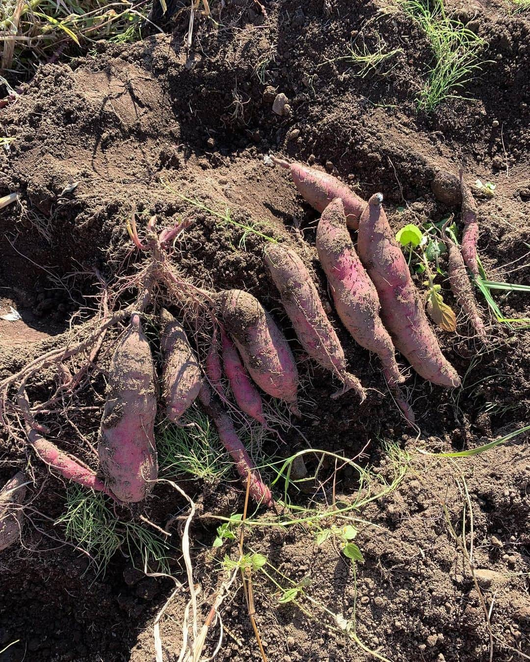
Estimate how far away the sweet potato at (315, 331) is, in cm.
102.7
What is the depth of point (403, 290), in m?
1.055
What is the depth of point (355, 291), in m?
1.036
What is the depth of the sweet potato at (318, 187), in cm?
105.5
